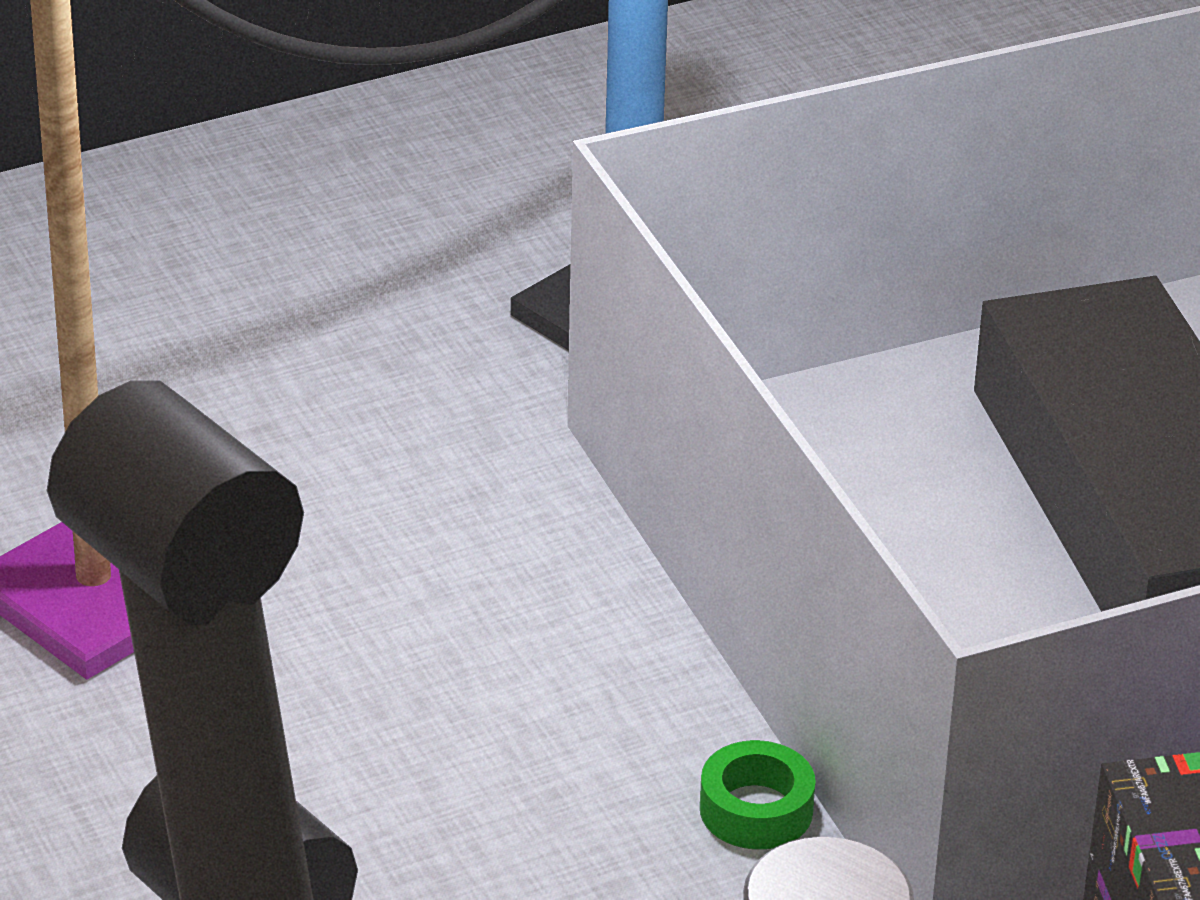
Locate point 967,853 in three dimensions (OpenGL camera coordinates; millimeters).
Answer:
(154, -169, -1650)

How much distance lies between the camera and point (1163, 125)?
6.579 feet

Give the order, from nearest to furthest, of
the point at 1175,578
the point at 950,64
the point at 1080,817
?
the point at 1080,817
the point at 1175,578
the point at 950,64

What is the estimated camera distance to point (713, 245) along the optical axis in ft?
6.340

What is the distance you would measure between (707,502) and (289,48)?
28.0 cm

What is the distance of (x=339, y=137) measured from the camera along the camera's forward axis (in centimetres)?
217.0

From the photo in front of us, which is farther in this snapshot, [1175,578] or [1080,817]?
[1175,578]

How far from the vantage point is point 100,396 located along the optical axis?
1.431 m

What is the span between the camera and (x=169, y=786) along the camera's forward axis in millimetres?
1454

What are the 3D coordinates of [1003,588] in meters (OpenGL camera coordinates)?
(0.191, -0.066, -1.872)

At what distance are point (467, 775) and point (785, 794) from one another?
0.142 meters

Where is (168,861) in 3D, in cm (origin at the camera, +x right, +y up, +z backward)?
(-16.9, -16.1, -154.4)

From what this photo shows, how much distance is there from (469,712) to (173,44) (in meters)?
0.511

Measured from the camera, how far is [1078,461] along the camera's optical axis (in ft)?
6.099

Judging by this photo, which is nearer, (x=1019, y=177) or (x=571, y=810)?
(x=571, y=810)

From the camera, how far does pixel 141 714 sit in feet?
5.885

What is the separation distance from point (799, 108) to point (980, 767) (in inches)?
16.23

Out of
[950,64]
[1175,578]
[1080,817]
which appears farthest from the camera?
[950,64]

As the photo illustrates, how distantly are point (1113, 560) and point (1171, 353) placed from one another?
0.467ft

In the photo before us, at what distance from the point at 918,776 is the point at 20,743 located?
416mm

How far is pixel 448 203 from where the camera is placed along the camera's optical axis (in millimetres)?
2122

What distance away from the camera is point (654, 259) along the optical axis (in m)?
1.798
